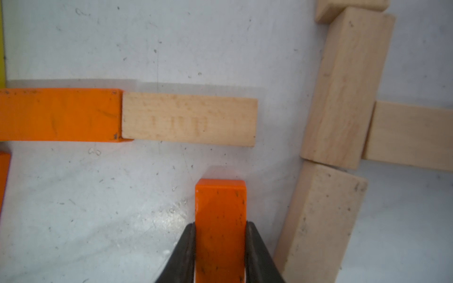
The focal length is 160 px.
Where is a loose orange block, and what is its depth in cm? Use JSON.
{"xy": [220, 203], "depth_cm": 8.5}
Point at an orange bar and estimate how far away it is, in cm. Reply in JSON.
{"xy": [59, 114], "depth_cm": 9.2}
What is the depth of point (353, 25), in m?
0.08
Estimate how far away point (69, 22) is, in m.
0.10
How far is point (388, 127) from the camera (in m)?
0.08
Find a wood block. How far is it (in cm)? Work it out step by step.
Pixel: (189, 122)
Edges: (122, 115), (256, 122)
Apparent size = √((256 - 122)² + (122 - 115)²) = 134 px
True size ≈ 7.6 cm
Depth = focal length · true size / apparent size = 160 · 7.6 / 134 = 9.1 cm
